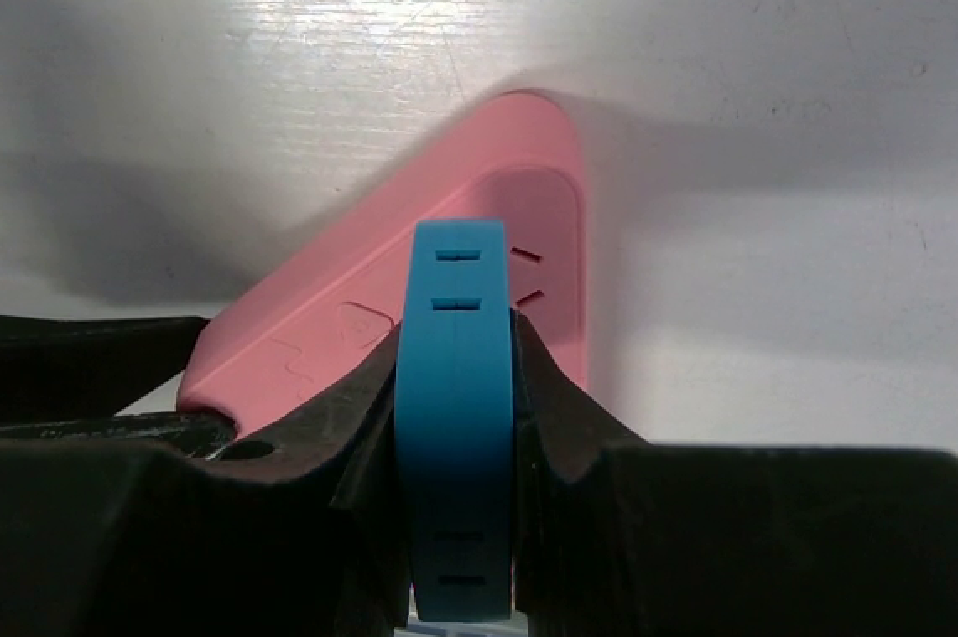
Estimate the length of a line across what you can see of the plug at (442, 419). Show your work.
Real size ≈ 1.6 cm
Endpoints: (395, 419), (514, 419)
Size in the image = 514 - 395 = 119 px
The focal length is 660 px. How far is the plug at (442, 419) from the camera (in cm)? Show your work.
Depth = focal length × real size / size in the image = 660 × 1.6 / 119 = 8.9 cm
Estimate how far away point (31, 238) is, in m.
0.220
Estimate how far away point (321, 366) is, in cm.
17.1
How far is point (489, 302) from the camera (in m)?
0.102
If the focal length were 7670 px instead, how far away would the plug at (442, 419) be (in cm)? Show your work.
Depth = focal length × real size / size in the image = 7670 × 1.6 / 119 = 103.1 cm
